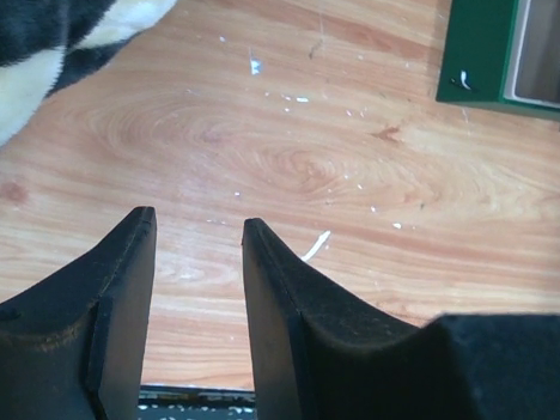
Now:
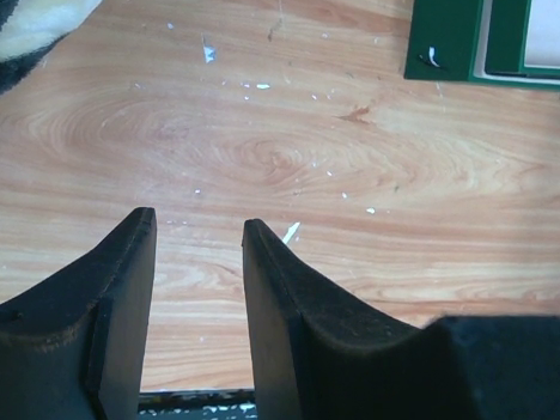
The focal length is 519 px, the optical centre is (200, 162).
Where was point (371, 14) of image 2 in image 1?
[404, 41]
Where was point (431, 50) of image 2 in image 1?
[463, 74]
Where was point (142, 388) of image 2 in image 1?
[170, 383]
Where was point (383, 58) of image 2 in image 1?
[414, 81]
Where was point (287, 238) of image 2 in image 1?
[318, 246]
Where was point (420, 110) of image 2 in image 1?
[447, 133]
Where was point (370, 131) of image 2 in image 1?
[399, 149]
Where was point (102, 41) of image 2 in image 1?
[161, 48]
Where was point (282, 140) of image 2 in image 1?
[318, 151]
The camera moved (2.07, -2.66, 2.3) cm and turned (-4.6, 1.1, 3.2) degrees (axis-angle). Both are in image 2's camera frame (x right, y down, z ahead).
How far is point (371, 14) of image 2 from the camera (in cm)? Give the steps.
In image 1: (404, 41)
Lens distortion: small
With the camera's turn undone = (404, 41) rotated by (4.6, -1.1, -3.2) degrees = (389, -14)
Disparity in y = -14 - 14 = -28 px
Pixels from centre = -14 - 162 = -176 px
Depth = (focal length · move down - pixels from centre · move ahead) / disparity = (519 · (-2.66) - (-176) · 2.3) / (-28) = (-1380.54 - (-404.8)) / (-28) = -975.74 / (-28) = 34.8 cm
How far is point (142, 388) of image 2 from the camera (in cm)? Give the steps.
In image 1: (170, 383)
Lens distortion: small
With the camera's turn undone = (170, 383) rotated by (4.6, -1.1, -3.2) degrees = (172, 337)
Disparity in y = 337 - 388 = -51 px
Pixels from centre = 337 - 162 = 175 px
Depth = (focal length · move down - pixels from centre · move ahead) / disparity = (519 · (-2.66) - 175 · 2.3) / (-51) = (-1380.54 - 402.5) / (-51) = -1783.04 / (-51) = 35.0 cm
